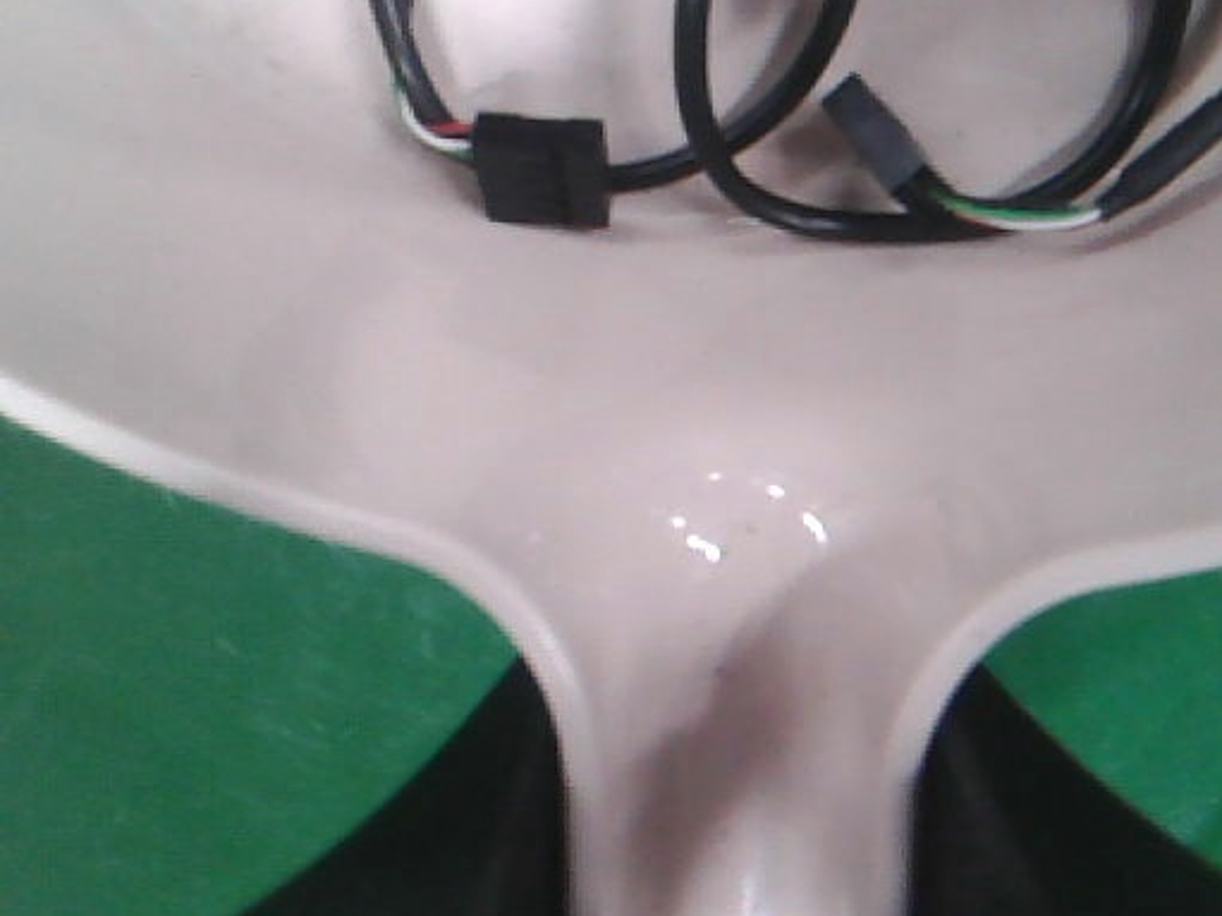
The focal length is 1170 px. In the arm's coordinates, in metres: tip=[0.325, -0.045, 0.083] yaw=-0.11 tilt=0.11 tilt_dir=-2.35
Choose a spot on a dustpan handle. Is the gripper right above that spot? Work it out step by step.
Dustpan handle: at (730, 833)
Spot straight below the gripper: (739, 690)
Gap right in the image: about 0.000 m
Gap up in the image: about 0.006 m (measured in the arm's xy plane; from this camera angle, the point appears below the landing spot)
Image right, in the arm's axes = (cos(yaw), sin(yaw)) = (cos(-0.11), sin(-0.11)) = (0.994, -0.110)
Image up, in the arm's axes = (-sin(yaw), cos(yaw)) = (0.110, 0.994)
Move = gap right * image right + gap up * image up = 0.000 * (0.994, -0.110) + 0.006 * (0.110, 0.994) = (0.001, 0.006) m
Goal = tip + move = (0.325, -0.045) + (0.001, 0.006) = (0.326, -0.039) m
Length of the move = sqrt(0.001^2 + 0.006^2) = 0.006 m
Lined up (within 0.02 m)? 0.006 < 0.02, so yes
